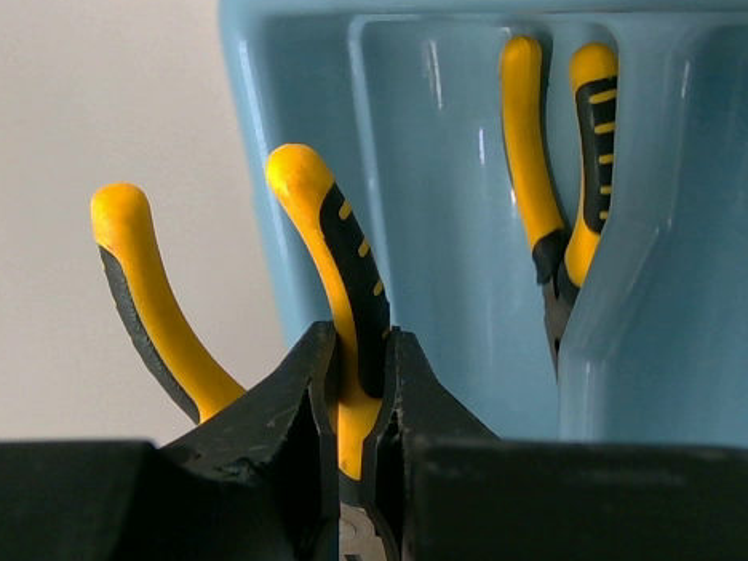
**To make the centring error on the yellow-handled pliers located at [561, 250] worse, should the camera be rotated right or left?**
Left.

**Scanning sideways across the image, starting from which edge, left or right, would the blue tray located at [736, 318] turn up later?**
Left.

